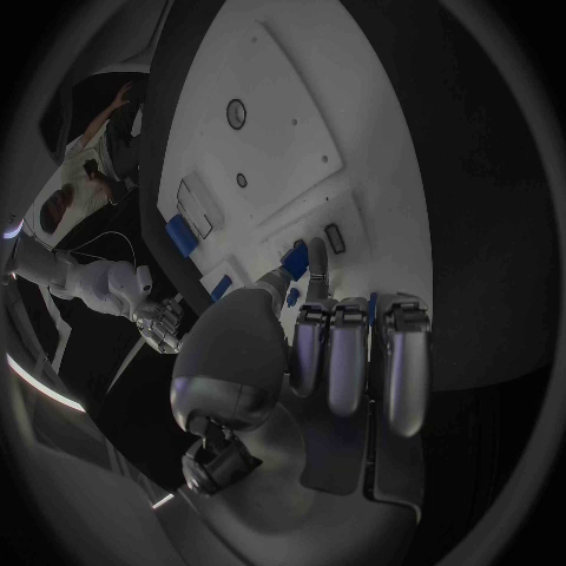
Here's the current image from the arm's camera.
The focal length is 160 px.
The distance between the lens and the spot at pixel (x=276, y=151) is 11.2 centimetres.
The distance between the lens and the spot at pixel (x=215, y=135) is 12.5 centimetres.
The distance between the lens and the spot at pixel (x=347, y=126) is 8.6 centimetres.
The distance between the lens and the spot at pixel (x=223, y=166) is 14.3 centimetres.
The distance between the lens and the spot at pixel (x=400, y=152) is 7.8 centimetres.
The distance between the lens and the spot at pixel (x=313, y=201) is 13.2 centimetres.
